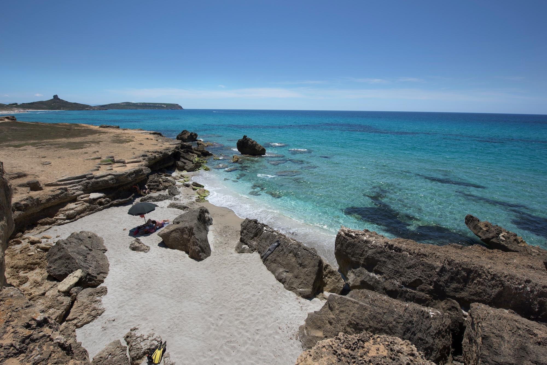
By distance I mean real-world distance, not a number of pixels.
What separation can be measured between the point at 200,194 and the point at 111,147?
1301cm

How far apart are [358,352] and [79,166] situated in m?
19.1

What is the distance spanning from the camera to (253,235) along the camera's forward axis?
37.4 ft

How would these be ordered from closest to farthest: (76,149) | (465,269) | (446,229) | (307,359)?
1. (307,359)
2. (465,269)
3. (446,229)
4. (76,149)

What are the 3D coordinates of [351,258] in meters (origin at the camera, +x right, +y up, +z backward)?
(2.75, -2.70, -8.72)

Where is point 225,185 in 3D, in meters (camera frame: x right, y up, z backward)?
(-4.28, -0.25, -21.89)

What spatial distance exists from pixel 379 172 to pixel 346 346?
2321 centimetres

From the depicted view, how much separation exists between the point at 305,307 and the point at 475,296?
4783mm

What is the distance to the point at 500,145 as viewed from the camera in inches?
1725

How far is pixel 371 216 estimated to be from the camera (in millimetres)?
15805

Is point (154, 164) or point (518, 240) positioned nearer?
point (518, 240)

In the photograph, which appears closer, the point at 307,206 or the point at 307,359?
the point at 307,359

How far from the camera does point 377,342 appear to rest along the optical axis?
5191 mm

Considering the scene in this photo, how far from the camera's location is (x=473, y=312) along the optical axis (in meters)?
5.84

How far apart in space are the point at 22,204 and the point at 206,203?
354 inches

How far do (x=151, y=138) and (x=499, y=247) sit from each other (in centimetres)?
3467

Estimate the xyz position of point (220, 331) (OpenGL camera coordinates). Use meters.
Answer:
(-1.54, -4.29, -7.10)

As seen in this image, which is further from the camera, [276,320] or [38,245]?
[38,245]

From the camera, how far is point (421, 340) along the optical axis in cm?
561

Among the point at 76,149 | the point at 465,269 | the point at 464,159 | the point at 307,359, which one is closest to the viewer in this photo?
the point at 307,359

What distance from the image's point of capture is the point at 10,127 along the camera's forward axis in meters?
30.5

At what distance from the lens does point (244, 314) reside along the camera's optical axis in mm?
7723

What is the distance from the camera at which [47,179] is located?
13.5 meters
